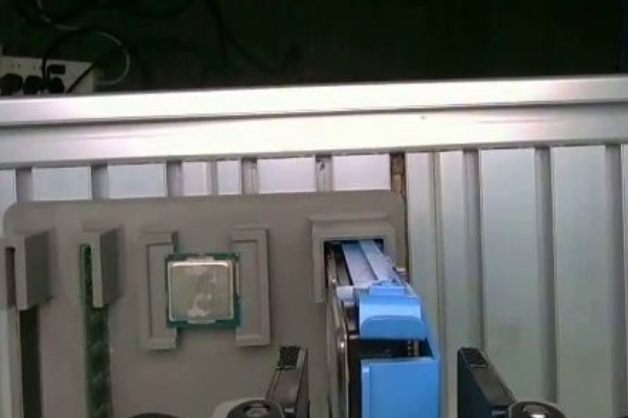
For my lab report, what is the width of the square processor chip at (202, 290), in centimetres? about 3.5 cm
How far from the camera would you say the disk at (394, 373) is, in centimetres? about 14.4 cm
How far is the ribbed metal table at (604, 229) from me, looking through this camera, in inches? about 12.1 in
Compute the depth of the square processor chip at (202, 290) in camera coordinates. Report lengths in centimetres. about 27.9 cm
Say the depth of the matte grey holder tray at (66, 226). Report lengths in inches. about 11.3 in
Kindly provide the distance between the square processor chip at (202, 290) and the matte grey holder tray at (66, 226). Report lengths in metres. about 0.079 m
